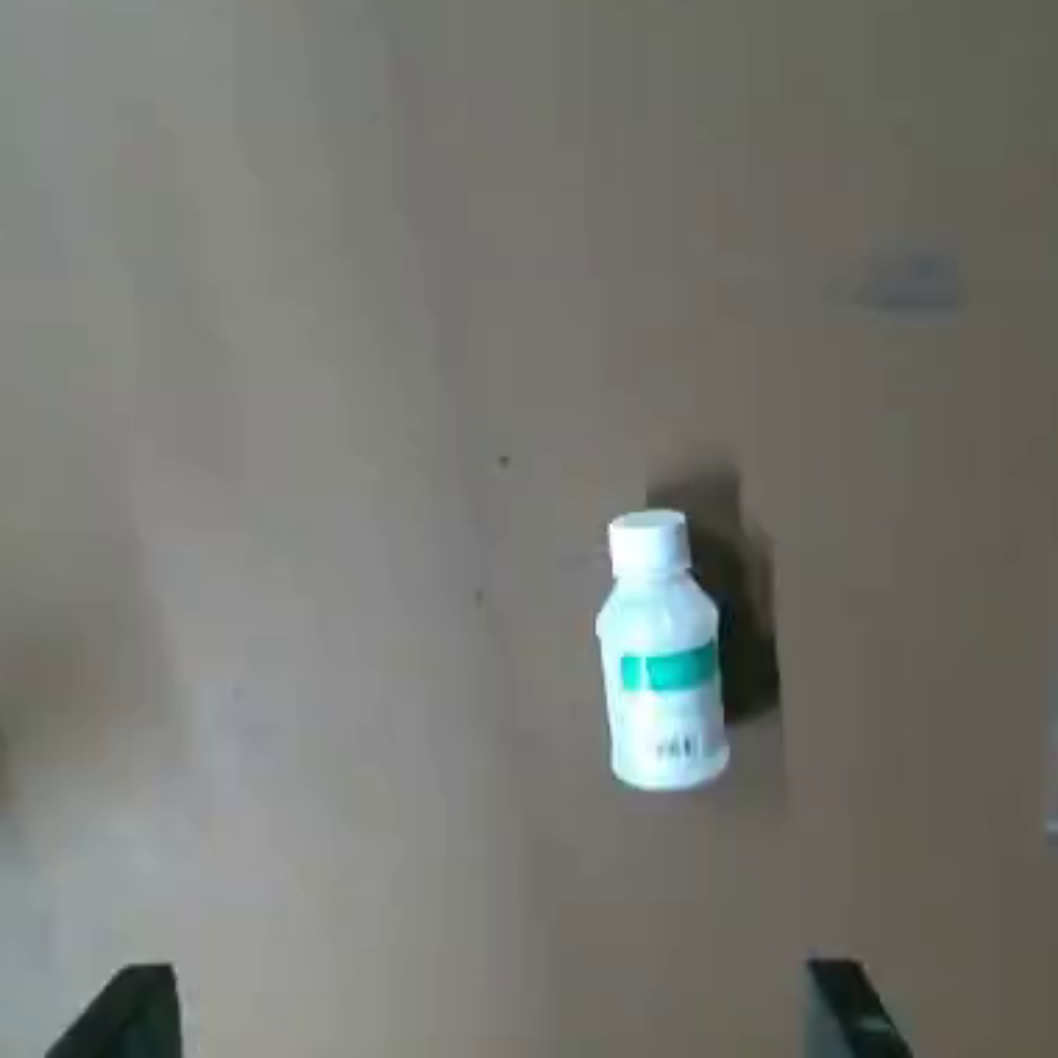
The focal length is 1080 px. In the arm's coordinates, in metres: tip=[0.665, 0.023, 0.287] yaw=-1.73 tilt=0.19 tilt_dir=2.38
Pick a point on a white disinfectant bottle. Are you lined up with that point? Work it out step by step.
White disinfectant bottle: at (658, 619)
Spot straight below the gripper: (613, 561)
Error right in the image: about 0.017 m
Error up in the image: about -0.019 m
Image right, in the arm's axes = (cos(yaw), sin(yaw)) = (cos(-1.73), sin(-1.73)) = (-0.159, -0.987)
Image up, in the arm's axes = (-sin(yaw), cos(yaw)) = (0.987, -0.159)
Move = error right * image right + error up * image up = 0.017 * (-0.159, -0.987) + (-0.019) * (0.987, -0.159) = (-0.021, -0.014) m
Target = tip + move = (0.665, 0.023) + (-0.021, -0.014) = (0.644, 0.009) m
Length of the move = sqrt((-0.021)^2 + (-0.014)^2) = 0.025 m
Lined up (within 0.02 m)? 0.025 >= 0.02, so no
